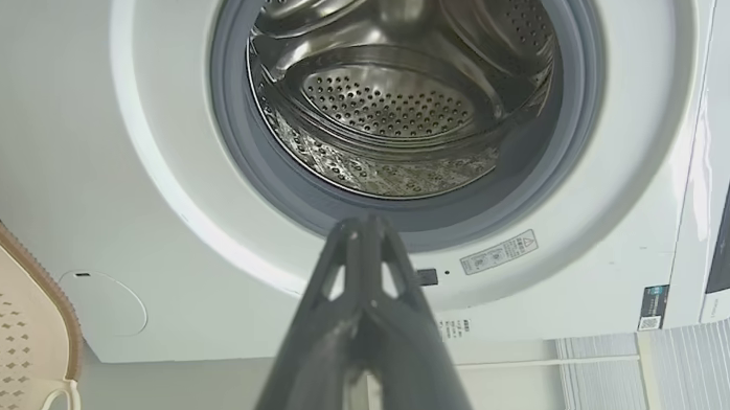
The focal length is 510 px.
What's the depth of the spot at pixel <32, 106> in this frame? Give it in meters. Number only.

0.477

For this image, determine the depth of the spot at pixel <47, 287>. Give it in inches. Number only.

18.7

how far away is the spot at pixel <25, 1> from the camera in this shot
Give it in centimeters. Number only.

42.1

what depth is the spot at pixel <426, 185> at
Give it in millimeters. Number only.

564

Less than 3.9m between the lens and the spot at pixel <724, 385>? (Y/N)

Y

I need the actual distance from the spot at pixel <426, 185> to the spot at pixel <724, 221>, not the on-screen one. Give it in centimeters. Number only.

29.5

